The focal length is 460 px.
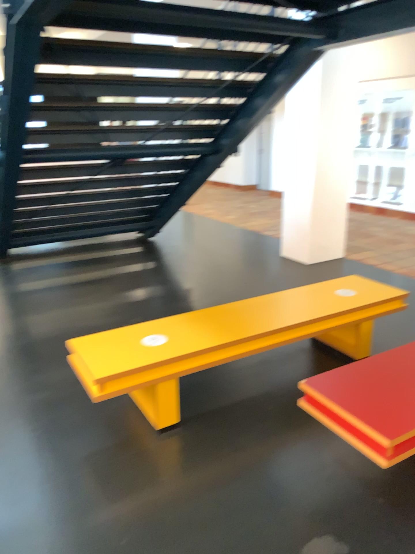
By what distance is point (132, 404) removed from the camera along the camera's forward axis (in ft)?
8.96

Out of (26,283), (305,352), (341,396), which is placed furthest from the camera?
(26,283)

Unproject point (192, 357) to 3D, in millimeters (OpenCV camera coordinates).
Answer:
(-76, 461, 2451)

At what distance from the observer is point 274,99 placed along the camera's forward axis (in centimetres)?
385

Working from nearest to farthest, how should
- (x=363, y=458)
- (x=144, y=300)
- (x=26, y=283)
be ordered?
1. (x=363, y=458)
2. (x=144, y=300)
3. (x=26, y=283)

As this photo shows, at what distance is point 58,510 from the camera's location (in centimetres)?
198

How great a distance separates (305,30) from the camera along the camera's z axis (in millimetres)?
3035

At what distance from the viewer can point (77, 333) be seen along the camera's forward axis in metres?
3.68

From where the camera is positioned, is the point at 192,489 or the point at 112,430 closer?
the point at 192,489

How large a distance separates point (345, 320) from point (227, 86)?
2223 millimetres

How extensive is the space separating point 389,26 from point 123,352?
101 inches

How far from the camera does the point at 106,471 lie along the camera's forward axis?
220cm

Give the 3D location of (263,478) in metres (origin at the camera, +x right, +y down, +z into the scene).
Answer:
(0.27, 0.97, 2.14)

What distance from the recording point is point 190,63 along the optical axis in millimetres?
3498

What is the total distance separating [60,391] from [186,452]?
0.98 meters

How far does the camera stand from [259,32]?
2971mm

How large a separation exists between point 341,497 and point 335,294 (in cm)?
153

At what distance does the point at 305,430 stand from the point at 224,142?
3107 millimetres

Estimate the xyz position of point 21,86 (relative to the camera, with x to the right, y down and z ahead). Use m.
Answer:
(-1.19, -1.18, 2.93)

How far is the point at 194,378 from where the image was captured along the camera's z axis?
114 inches

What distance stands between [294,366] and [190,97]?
2379mm

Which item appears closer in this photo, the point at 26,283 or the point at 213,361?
the point at 213,361

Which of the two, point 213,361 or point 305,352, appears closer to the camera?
point 213,361
